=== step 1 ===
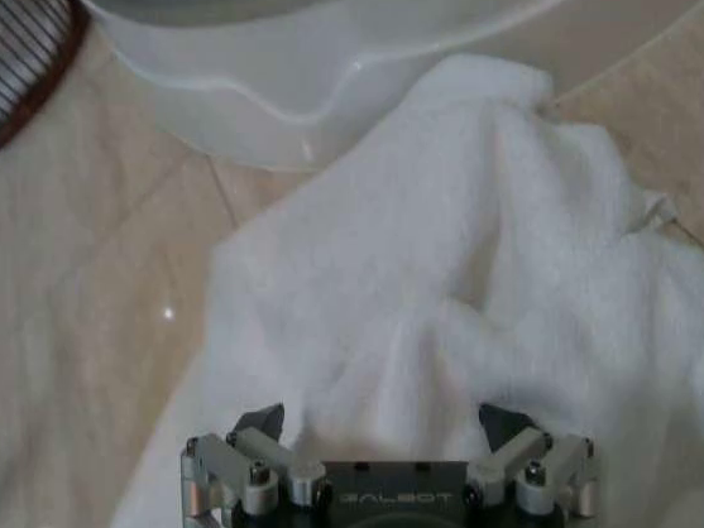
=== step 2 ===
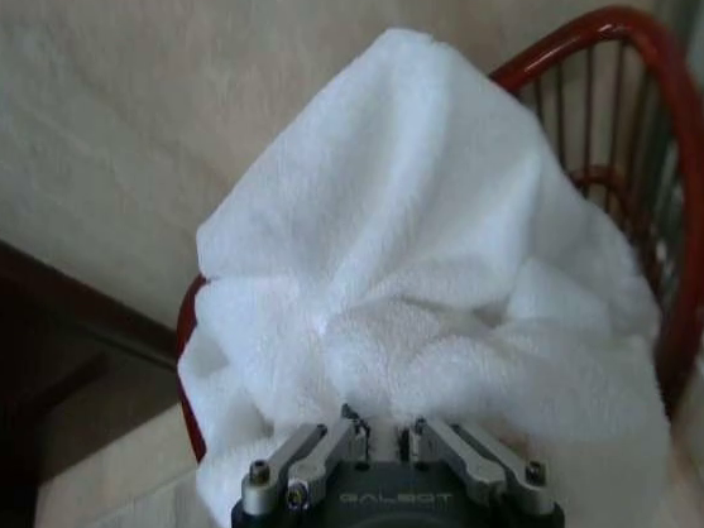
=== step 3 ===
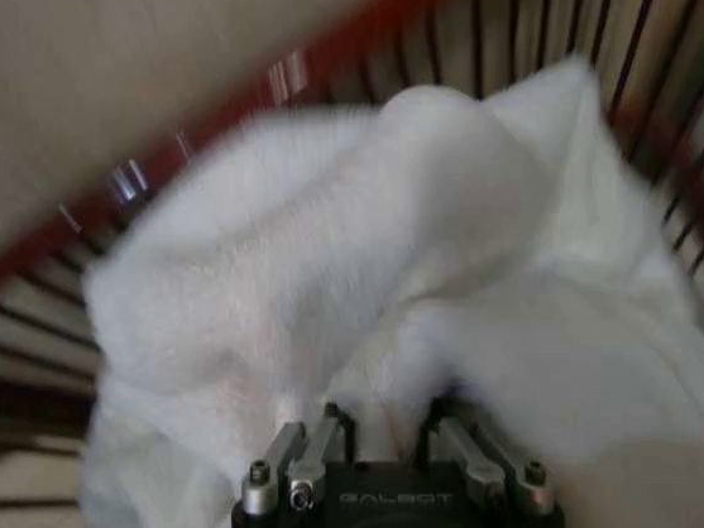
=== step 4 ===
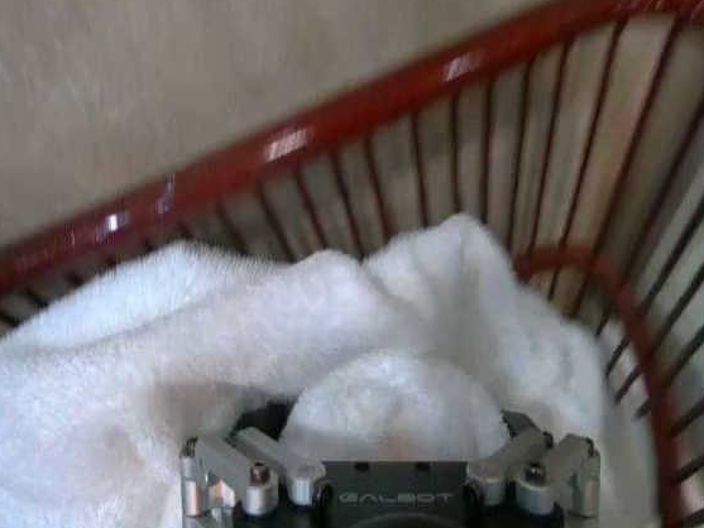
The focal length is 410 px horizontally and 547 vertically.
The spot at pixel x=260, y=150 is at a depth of 0.19 metres.
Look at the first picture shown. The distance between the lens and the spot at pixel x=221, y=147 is 0.51 metres.
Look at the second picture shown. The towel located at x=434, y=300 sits 0.19 metres from the camera.
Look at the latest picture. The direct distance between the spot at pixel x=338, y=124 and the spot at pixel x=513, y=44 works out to 0.08 metres.
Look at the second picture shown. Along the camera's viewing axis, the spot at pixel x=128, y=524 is 0.85 metres out.
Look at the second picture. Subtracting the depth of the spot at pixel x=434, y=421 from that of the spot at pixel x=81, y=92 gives 0.13 metres.
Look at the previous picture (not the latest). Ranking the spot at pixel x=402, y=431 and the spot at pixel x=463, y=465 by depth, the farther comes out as the spot at pixel x=402, y=431.
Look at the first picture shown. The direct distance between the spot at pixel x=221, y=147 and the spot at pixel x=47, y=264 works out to 0.34 metres.
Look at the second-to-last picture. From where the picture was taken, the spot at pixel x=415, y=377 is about 0.17 metres away.
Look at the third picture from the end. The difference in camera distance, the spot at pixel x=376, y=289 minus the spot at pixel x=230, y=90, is -0.10 metres.
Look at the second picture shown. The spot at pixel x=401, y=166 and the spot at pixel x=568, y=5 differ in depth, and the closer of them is the spot at pixel x=401, y=166.
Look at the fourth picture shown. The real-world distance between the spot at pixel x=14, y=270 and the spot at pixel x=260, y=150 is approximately 0.13 metres.
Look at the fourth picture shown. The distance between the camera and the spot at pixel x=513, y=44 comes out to 0.18 metres.
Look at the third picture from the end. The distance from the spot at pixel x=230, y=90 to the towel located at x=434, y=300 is 0.19 metres.
